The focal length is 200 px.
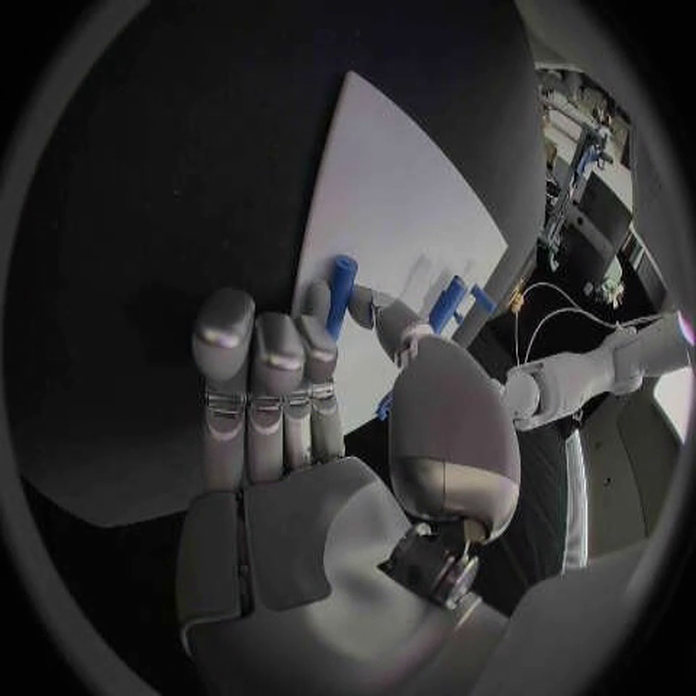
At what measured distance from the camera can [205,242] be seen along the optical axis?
70 mm

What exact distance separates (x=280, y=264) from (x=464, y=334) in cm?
52.8

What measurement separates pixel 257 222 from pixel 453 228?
167 millimetres

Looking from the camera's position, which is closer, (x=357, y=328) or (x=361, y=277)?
(x=361, y=277)

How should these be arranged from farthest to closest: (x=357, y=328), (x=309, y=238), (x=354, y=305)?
(x=357, y=328)
(x=354, y=305)
(x=309, y=238)

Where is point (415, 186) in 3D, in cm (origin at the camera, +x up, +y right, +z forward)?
(8.4, 4.8, 10.6)

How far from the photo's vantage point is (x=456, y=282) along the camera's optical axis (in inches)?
6.59

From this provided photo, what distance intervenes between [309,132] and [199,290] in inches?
3.12

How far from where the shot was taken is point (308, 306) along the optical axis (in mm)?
117

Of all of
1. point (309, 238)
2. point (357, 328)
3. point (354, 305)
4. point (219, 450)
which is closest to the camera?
point (219, 450)

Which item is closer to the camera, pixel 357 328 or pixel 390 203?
pixel 390 203

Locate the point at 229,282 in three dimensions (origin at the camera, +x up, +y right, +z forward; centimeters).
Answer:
(2.7, -5.8, 8.8)

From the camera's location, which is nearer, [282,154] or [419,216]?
[282,154]

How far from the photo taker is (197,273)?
2.97 inches

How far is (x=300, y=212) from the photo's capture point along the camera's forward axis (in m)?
0.087

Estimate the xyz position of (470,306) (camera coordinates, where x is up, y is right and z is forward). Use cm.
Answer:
(6.6, 26.1, 34.4)

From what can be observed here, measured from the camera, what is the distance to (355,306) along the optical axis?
4.60 inches

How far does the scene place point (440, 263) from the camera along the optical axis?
17.5cm

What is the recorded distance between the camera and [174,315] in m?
0.079

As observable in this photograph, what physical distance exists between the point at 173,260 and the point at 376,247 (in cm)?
11.8

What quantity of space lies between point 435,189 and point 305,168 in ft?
0.320

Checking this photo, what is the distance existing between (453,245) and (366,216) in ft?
0.394

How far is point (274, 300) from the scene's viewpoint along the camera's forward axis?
0.111 m
